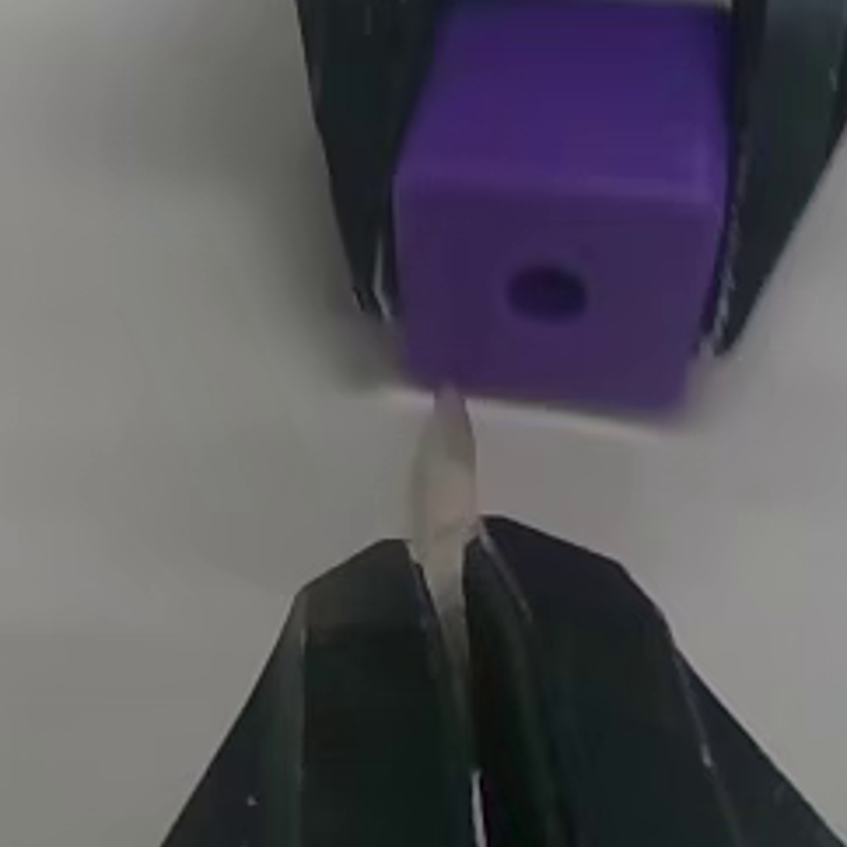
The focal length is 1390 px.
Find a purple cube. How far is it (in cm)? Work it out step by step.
Pixel: (561, 246)
Edges: (392, 187), (726, 215)
Size in pixels = √((726 − 392)² + (215 − 187)²) = 335 px
Physical size ≈ 2.9 cm
Depth = focal length × physical size / size in pixels = 1390 × 2.9 / 335 = 12.0 cm
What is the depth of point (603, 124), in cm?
12.3
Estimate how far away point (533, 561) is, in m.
0.085
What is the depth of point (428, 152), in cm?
12.2
